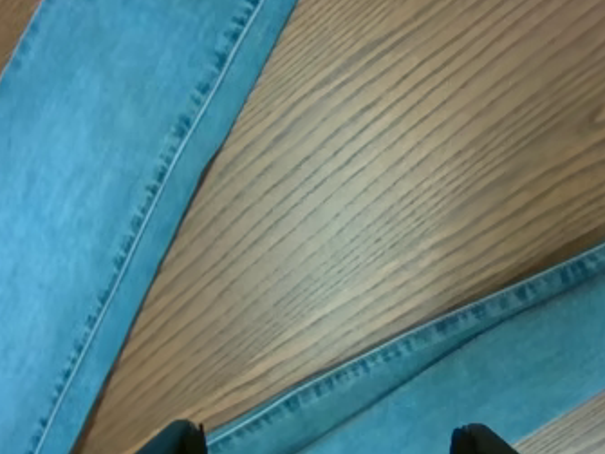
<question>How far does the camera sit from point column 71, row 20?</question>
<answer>416 millimetres.</answer>
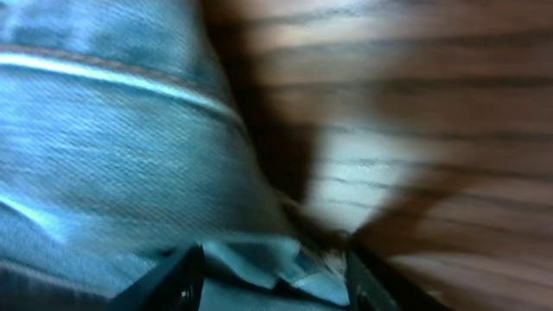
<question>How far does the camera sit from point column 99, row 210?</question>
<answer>83 millimetres.</answer>
